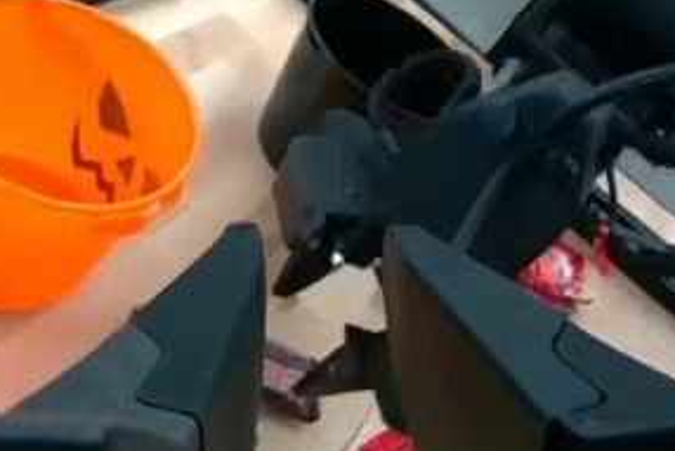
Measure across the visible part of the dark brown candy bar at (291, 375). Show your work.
Actual span ~ 3.8 cm
Endpoints: (291, 350), (291, 416)
Span in pixels = 416 - 350 = 66 px
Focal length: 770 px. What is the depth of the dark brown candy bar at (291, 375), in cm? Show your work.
Distance from the camera = focal length * actual span / span in pixels = 770 * 3.8 / 66 = 44.3 cm
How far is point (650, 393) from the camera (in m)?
0.061
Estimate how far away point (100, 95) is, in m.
0.450
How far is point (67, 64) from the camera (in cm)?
44.4
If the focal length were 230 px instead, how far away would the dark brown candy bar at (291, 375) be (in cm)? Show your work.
Distance from the camera = focal length * actual span / span in pixels = 230 * 3.8 / 66 = 13.2 cm
